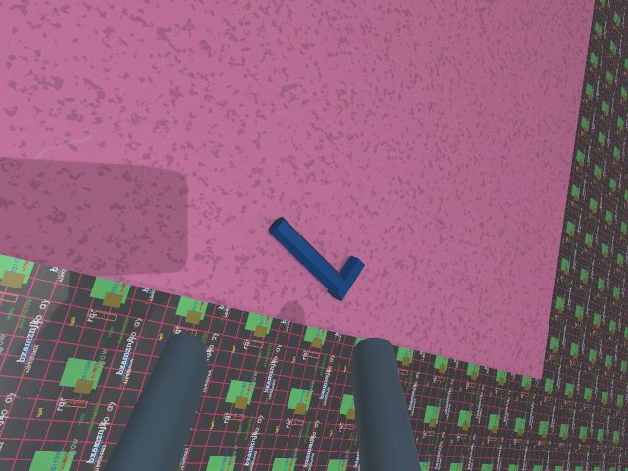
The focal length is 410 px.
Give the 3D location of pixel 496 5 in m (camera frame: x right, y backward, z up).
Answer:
(0.126, -0.283, 0.160)

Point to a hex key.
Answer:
(316, 261)

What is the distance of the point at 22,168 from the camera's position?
137 millimetres

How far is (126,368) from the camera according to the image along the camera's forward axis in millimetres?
816

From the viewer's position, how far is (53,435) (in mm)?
749

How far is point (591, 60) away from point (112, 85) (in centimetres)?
235.5

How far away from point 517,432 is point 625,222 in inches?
49.94

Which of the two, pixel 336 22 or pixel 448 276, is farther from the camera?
pixel 448 276

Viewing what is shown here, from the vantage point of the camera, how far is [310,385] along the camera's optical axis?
1.05 meters

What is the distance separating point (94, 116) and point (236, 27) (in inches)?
2.88

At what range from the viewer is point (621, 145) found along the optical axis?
2060 millimetres

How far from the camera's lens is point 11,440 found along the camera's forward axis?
0.72 m

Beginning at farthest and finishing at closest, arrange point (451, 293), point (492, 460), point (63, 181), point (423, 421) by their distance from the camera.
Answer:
point (492, 460) → point (423, 421) → point (451, 293) → point (63, 181)

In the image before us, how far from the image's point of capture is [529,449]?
156.6 cm

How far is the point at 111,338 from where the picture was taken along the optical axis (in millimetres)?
803

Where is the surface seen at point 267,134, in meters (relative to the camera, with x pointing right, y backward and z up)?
(-0.021, -0.186, 0.046)

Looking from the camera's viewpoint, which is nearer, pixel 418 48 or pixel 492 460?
pixel 418 48

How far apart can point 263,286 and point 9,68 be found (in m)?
0.12
